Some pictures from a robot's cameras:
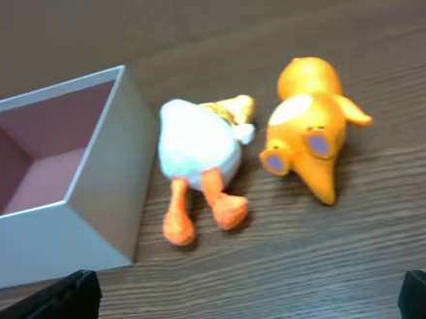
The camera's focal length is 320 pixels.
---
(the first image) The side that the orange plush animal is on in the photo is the right.
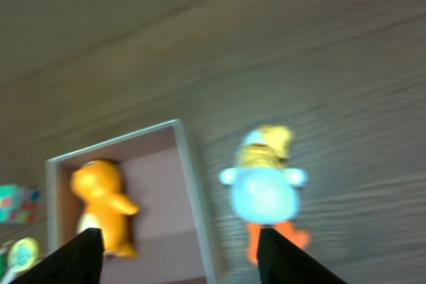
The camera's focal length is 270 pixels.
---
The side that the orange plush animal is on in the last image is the left.
